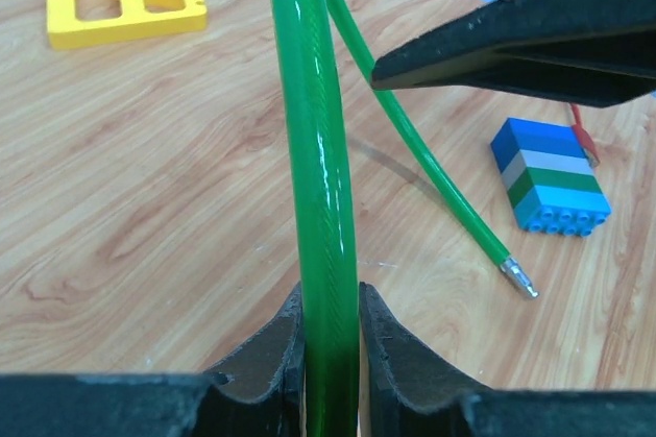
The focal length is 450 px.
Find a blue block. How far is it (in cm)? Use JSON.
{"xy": [554, 210], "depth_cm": 33.9}
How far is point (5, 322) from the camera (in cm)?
23.1
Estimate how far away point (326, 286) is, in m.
0.09
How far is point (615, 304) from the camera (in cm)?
33.7
